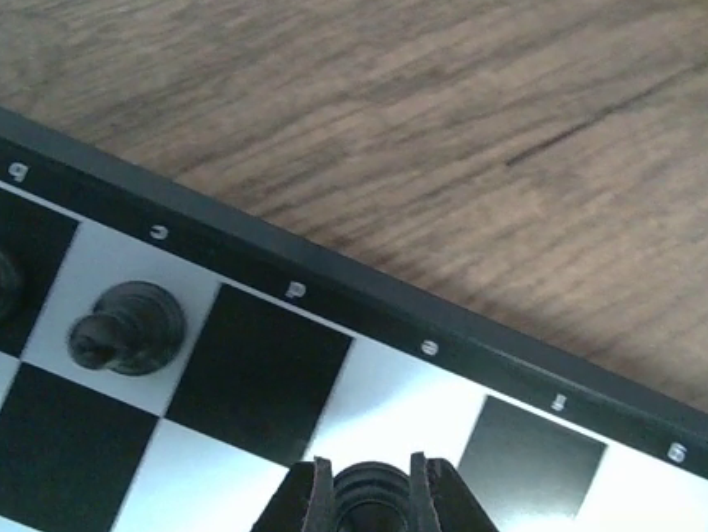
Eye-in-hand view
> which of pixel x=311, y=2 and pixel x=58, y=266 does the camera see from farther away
pixel x=311, y=2
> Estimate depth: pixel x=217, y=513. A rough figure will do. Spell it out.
fourteen centimetres
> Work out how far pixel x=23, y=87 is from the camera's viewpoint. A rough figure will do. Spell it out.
fifteen centimetres
